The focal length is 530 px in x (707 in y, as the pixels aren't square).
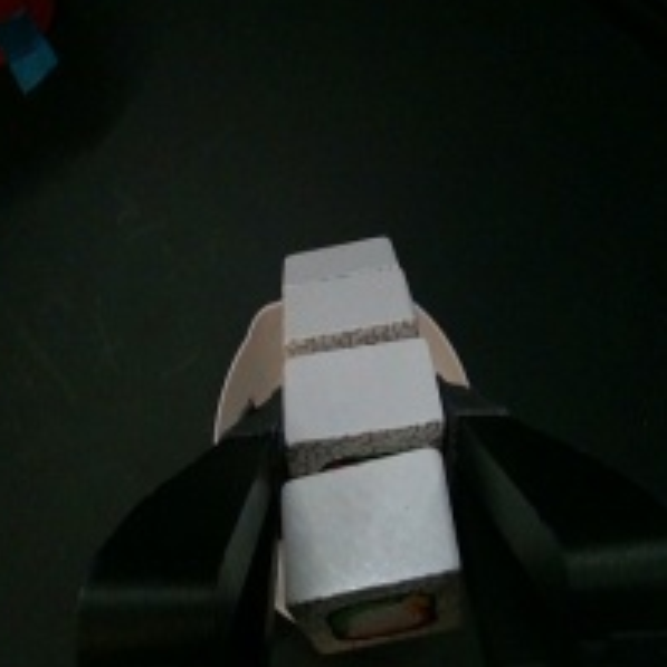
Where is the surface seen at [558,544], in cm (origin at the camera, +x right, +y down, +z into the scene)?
(3.2, 2.3, 7.5)

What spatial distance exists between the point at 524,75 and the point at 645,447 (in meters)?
0.175

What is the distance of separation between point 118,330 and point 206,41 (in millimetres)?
148

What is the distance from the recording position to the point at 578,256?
28.8 centimetres

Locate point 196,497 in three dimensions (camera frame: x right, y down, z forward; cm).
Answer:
(-2.4, 2.1, 9.1)

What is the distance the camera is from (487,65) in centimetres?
32.1

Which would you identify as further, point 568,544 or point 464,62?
point 464,62

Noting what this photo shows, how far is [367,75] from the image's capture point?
321mm

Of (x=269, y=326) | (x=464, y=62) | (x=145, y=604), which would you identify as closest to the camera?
(x=145, y=604)

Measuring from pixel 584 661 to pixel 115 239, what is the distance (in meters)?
0.286

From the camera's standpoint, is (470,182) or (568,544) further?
(470,182)

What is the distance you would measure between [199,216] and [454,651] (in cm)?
21.6

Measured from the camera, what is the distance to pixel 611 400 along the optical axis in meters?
0.268

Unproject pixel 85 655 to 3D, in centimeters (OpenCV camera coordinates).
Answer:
(-3.3, 3.2, 7.0)

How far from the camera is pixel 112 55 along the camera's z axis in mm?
329

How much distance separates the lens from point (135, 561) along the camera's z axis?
2.96 inches

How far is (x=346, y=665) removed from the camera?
0.240 m

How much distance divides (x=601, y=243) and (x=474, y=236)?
70mm

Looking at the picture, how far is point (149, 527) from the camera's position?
0.271 feet

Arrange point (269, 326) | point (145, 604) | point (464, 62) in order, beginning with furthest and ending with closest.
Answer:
point (464, 62), point (269, 326), point (145, 604)

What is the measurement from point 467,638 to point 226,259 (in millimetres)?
190

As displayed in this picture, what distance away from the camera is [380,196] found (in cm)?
30.0
